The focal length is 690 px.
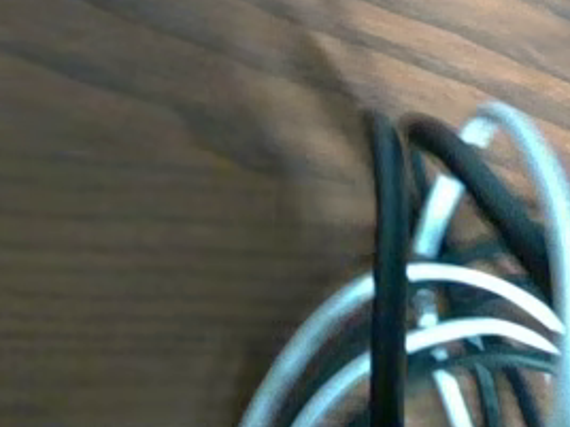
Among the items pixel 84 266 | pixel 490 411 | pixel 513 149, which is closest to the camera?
pixel 84 266

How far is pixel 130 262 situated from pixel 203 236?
0.050 ft

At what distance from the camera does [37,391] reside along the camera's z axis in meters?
0.126

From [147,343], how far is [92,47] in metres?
0.058

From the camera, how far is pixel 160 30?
146 millimetres

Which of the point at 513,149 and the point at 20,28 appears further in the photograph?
the point at 513,149

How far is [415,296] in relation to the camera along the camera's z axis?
0.497ft

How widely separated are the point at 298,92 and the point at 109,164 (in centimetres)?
4.5

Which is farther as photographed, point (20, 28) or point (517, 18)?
point (517, 18)

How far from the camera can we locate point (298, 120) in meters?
0.155

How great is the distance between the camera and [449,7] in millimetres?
177

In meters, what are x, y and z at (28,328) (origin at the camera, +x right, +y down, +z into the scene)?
(-0.046, 0.021, 0.127)

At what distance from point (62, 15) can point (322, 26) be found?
5.6 centimetres

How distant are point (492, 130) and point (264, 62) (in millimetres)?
62

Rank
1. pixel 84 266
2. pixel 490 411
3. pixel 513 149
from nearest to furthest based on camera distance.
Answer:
1. pixel 84 266
2. pixel 490 411
3. pixel 513 149

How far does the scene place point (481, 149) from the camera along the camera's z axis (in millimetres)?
176

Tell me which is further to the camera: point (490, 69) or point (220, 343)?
point (490, 69)

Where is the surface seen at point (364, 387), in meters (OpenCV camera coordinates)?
(0.018, 0.039, 0.151)

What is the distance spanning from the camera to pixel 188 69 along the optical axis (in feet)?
0.482

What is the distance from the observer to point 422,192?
16.3cm

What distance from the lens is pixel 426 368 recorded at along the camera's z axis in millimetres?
151

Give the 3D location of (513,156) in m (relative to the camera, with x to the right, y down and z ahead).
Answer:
(0.061, -0.015, 0.179)

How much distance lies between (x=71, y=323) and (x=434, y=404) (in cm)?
8.3
